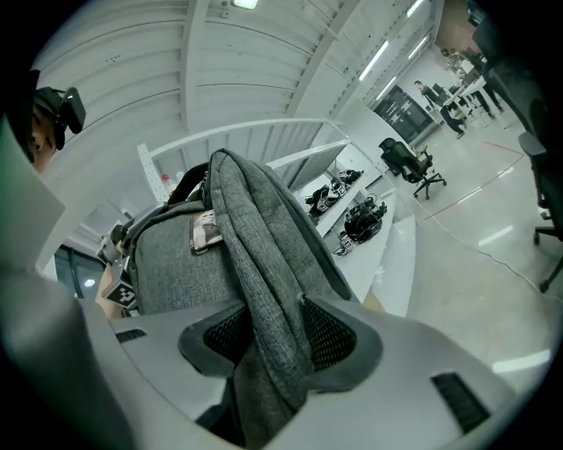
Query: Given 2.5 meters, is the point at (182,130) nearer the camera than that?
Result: yes
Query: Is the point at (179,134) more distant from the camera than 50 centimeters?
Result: yes
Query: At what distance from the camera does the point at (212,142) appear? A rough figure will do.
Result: 76 centimeters
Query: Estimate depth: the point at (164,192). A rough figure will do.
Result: 44 centimeters
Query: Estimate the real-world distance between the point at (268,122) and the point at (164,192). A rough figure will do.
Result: 95 centimeters
